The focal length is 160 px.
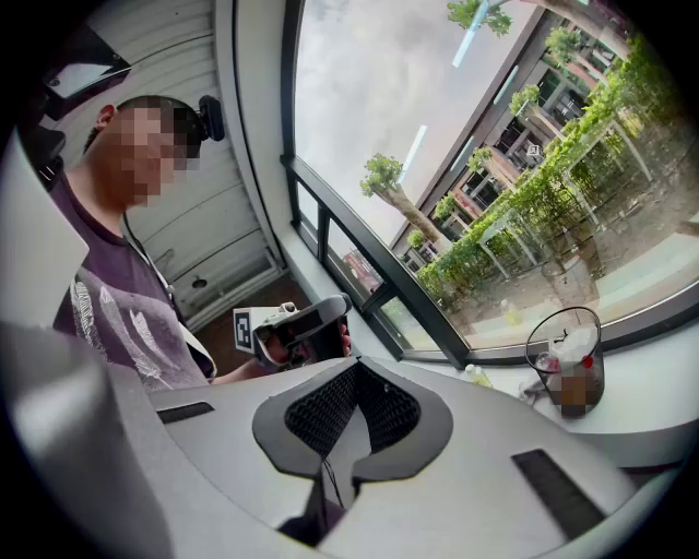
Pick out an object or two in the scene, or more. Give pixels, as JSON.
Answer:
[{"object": "bin", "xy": [568, 359]}]

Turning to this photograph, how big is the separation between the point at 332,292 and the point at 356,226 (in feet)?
2.595

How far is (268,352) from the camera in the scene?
0.190 metres

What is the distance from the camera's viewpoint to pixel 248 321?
0.687 feet

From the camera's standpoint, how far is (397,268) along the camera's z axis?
0.786 m

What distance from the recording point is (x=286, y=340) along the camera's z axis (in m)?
0.194

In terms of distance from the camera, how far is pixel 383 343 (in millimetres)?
1476

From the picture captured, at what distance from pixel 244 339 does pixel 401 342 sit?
1.417 metres

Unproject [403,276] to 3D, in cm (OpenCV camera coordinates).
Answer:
(24.8, 0.2, 77.5)

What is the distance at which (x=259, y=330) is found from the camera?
19.4 cm

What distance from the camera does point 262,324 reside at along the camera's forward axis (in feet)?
0.651

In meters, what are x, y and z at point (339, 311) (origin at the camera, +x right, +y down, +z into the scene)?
(-0.015, 0.041, 0.189)

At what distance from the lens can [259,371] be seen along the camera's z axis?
0.221m
